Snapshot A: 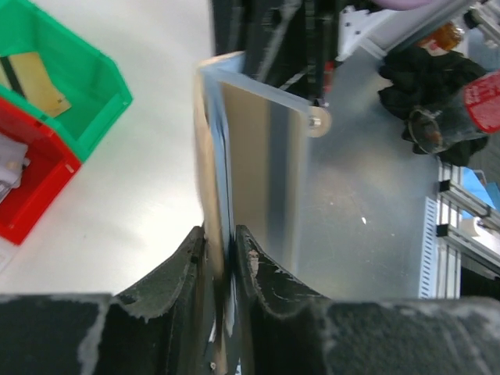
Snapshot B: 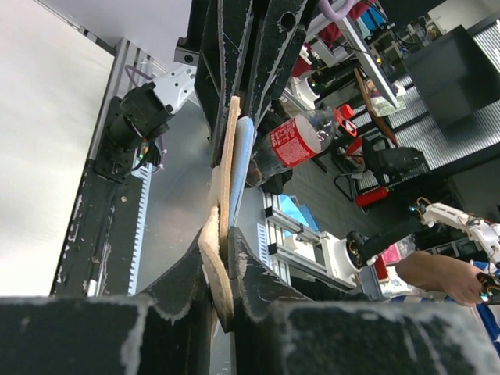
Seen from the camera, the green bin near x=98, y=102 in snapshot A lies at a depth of 46 centimetres.
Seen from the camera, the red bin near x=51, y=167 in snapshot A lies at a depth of 40 centimetres.
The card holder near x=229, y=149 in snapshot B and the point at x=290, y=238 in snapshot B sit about 87 centimetres from each other.
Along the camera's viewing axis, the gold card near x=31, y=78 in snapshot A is 42 centimetres out.
